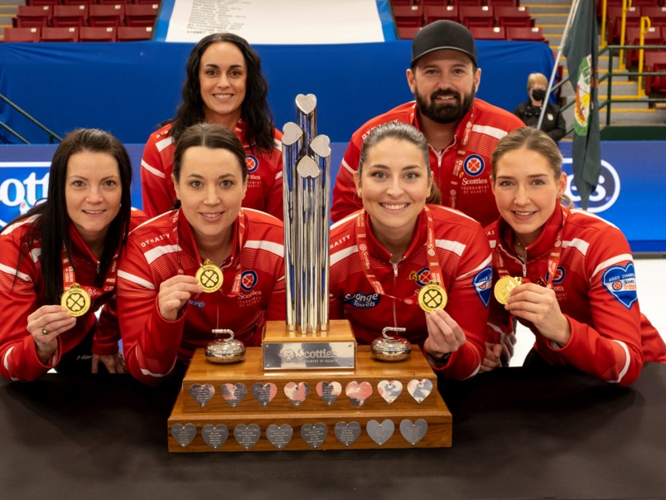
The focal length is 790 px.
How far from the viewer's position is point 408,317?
2418mm

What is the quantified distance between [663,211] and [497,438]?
5.92m

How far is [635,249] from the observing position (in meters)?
7.14

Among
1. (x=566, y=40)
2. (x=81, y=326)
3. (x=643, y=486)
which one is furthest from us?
(x=566, y=40)

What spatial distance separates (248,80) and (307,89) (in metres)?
6.98

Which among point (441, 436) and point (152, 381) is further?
point (152, 381)

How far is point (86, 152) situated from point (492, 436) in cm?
146

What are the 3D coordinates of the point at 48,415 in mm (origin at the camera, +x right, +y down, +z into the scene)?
(-671, 390, 1858)

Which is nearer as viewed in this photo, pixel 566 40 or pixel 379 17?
pixel 566 40

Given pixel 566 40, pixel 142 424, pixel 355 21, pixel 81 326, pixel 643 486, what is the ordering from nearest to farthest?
pixel 643 486, pixel 142 424, pixel 81 326, pixel 566 40, pixel 355 21

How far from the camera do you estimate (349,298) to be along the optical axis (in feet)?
8.01

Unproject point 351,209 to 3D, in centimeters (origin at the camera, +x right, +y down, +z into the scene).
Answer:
(8, -17, 322)

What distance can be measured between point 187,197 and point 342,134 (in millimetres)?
8212

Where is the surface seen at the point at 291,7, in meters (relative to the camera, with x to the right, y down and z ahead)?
(-0.62, -3.64, 11.84)

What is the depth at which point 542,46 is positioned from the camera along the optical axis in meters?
10.2

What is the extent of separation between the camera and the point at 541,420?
182 centimetres

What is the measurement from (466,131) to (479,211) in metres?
0.32

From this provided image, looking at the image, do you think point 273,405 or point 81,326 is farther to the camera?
point 81,326

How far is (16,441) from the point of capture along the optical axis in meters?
1.72

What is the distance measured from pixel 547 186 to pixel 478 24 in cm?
1106

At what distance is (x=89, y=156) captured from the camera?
94.3 inches

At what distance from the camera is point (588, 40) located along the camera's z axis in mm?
5327

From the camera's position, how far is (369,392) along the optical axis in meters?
1.74
